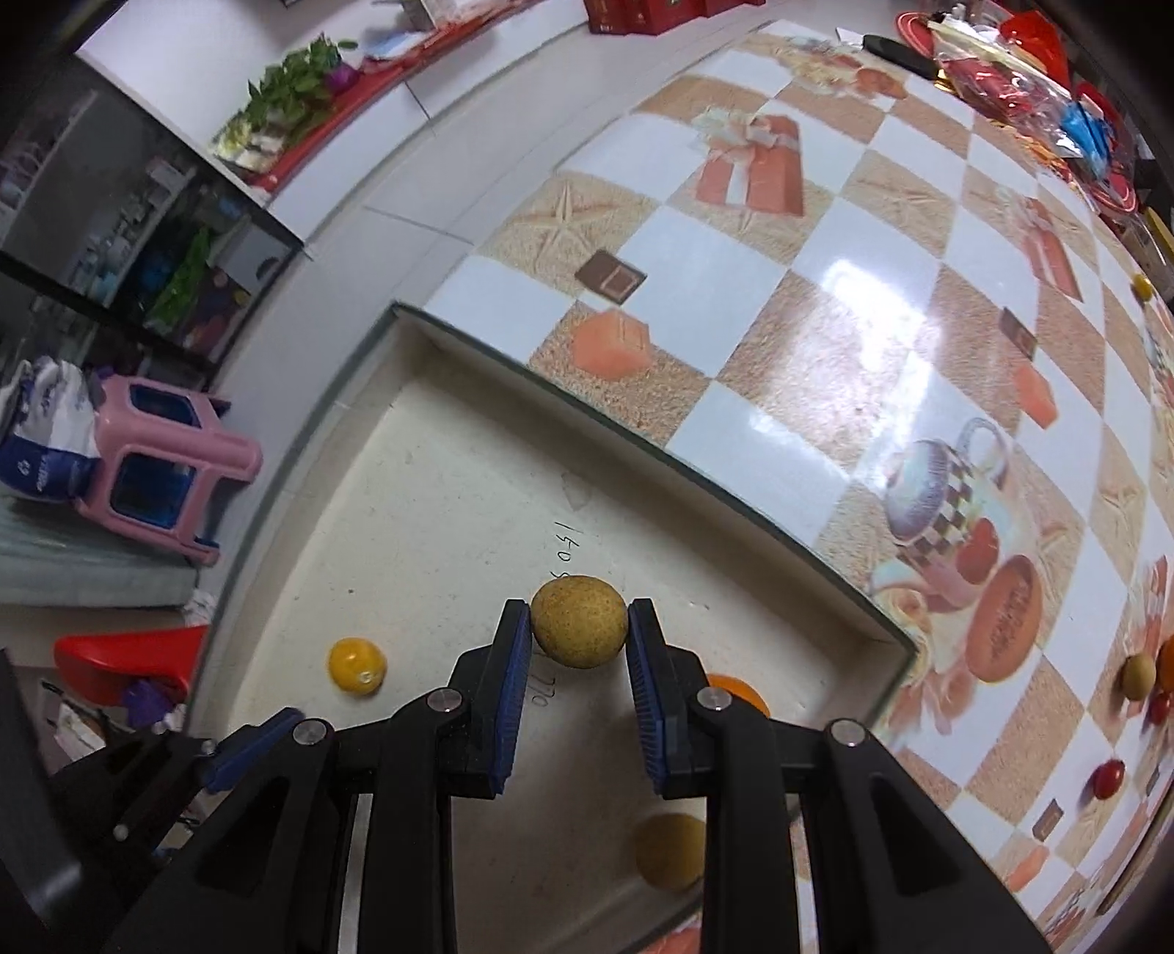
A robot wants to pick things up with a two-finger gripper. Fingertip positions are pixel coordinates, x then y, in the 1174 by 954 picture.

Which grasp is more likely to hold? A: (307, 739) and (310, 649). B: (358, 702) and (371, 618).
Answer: B

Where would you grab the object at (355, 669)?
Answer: [[351, 610], [382, 715]]

